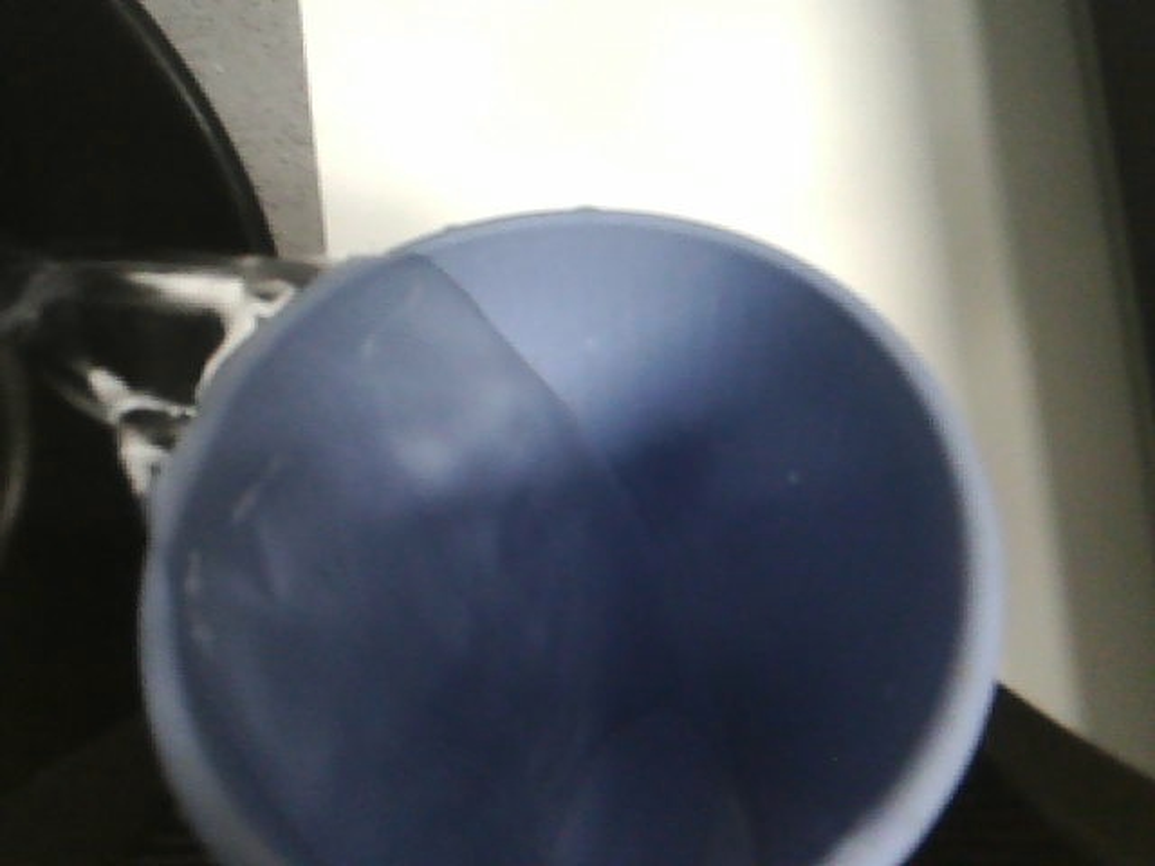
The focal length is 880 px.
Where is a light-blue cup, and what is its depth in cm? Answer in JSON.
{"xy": [578, 542], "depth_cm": 13.4}
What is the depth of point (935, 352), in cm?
29.8
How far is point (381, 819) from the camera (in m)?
0.096
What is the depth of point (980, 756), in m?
0.072
